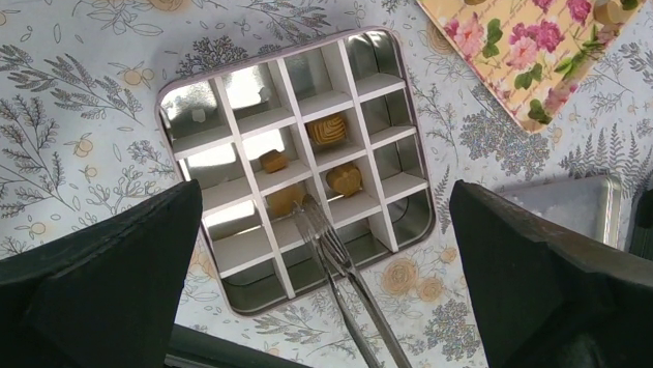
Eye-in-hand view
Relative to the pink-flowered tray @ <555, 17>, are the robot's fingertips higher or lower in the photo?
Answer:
In the photo, the robot's fingertips appear lower than the pink-flowered tray @ <555, 17>.
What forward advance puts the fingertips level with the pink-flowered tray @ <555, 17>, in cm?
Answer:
The pink-flowered tray @ <555, 17>: 29.2 centimetres.
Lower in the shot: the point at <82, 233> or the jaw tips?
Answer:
The point at <82, 233> is lower in the shot.
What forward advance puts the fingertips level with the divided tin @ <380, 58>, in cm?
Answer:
The divided tin @ <380, 58>: 19.7 centimetres.
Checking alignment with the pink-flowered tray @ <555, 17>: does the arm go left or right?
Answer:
Right, I think.
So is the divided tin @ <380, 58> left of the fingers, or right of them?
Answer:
It's right for the divided tin @ <380, 58>.
